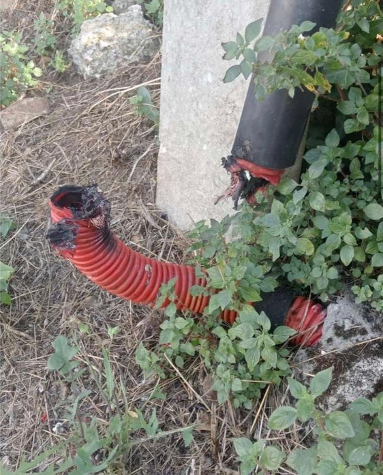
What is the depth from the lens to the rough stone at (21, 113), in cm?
346.3
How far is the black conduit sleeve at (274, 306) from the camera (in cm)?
210.7
